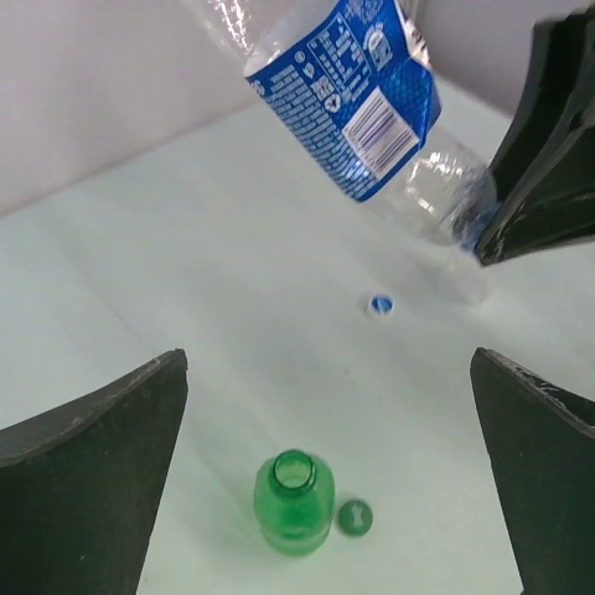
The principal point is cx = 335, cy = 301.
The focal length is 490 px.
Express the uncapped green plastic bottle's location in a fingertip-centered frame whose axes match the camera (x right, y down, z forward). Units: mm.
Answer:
(-23, 109, 154)
